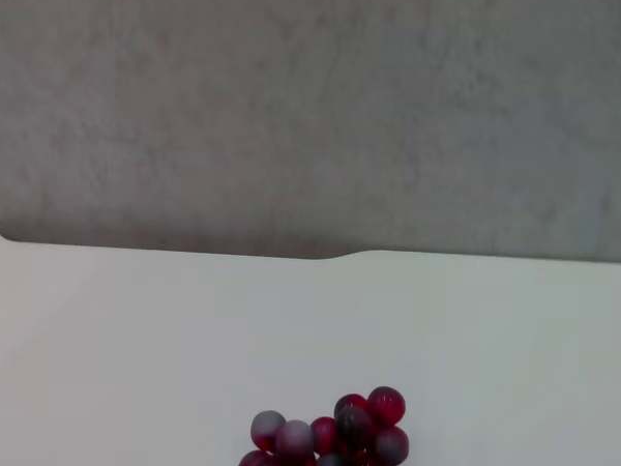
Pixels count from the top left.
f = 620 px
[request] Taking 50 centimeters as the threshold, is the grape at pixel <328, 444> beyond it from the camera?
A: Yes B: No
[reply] B
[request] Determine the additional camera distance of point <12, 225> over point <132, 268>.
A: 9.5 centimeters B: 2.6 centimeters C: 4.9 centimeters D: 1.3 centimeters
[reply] A
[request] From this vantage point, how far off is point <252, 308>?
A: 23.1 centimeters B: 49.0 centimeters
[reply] B
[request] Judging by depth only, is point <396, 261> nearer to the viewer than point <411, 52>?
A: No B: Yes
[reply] A
